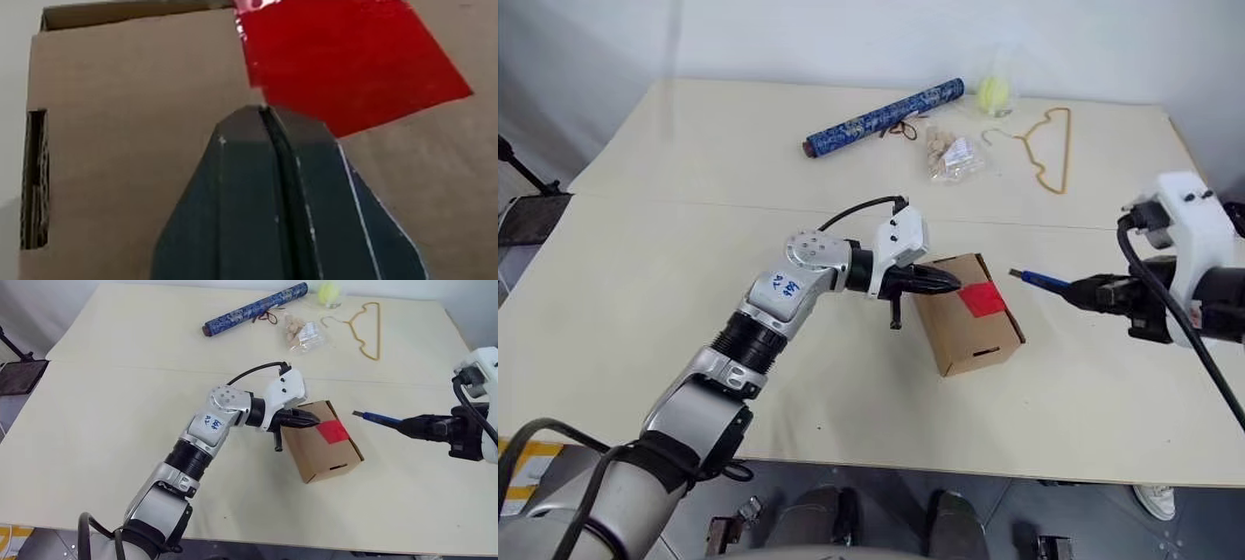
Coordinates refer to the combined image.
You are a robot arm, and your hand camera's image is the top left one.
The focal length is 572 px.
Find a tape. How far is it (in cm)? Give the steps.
Position in the image: (345, 52)
Edge pixels: (247, 72), (439, 45)
Span in the image = √((439 - 247)² + (72 - 45)²) = 194 px
Physical span ≈ 4.6 cm
Distance = focal length × physical span / span in the image = 572 × 4.6 / 194 = 13.6 cm
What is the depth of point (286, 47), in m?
0.13
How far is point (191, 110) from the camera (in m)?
0.12
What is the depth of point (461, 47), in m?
0.13
